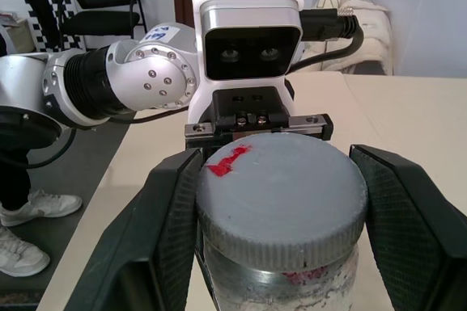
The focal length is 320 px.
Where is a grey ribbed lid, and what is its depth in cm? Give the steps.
Pixel: (283, 196)
Opposite edges: (197, 202), (366, 202)
Size in the image = 366 - 197 = 169 px
Actual size ~ 4.4 cm
Depth = focal length * actual size / size in the image = 320 * 4.4 / 169 = 8.3 cm
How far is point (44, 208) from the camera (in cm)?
125.4
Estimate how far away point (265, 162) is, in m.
0.093
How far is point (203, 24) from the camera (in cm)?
12.6
